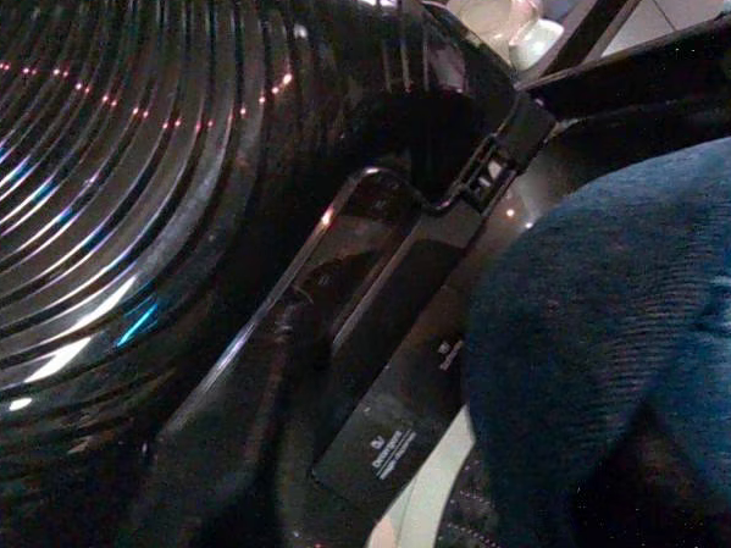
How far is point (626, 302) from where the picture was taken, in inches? Depth: 3.0 in.
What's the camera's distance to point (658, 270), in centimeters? I'd estimate 7.8 cm.
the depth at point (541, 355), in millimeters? Point (541, 355) sits about 81 mm away.
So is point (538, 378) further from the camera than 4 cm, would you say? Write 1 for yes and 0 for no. 1
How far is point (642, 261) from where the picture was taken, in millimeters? 80 mm.
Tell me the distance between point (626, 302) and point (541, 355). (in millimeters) Roughly 16 mm in a straight line.
